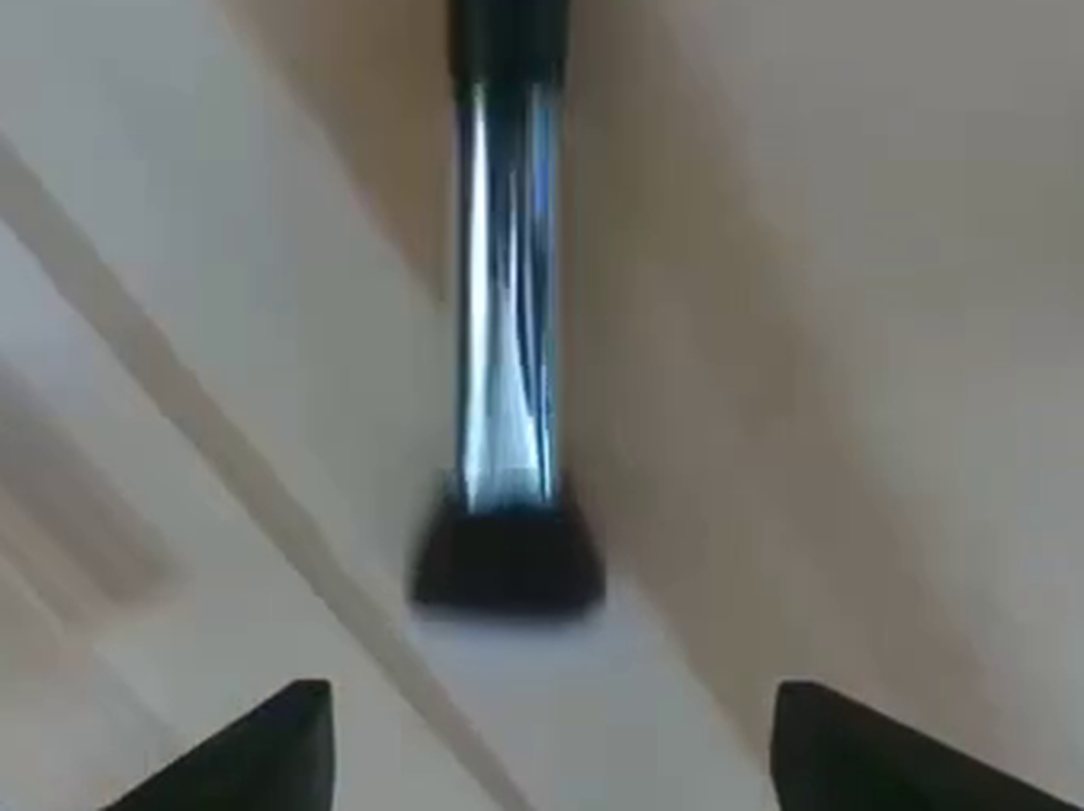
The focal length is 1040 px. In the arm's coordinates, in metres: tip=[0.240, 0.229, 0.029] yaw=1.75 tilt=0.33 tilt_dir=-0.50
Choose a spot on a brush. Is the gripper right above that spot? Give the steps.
Brush: pixel (501, 556)
Where the gripper would land: (594, 508)
Error right in the picture ~ -0.012 m
Error up in the picture ~ -0.009 m
Picture right, in the arm's axes = (cos(yaw), sin(yaw)) = (cos(1.75), sin(1.75)) = (-0.178, 0.984)
Picture up, in the arm's axes = (-sin(yaw), cos(yaw)) = (-0.984, -0.178)
Move = error right * picture right + error up * picture up = -0.012 * (-0.178, 0.984) + (-0.009) * (-0.984, -0.178) = (0.011, -0.010) m
Target = tip + move = (0.240, 0.229) + (0.011, -0.010) = (0.251, 0.219) m
Length of the move = sqrt(0.011**2 + (-0.010)**2) = 0.015 m
Lined up (within 0.02 m)? 0.015 < 0.02, so yes
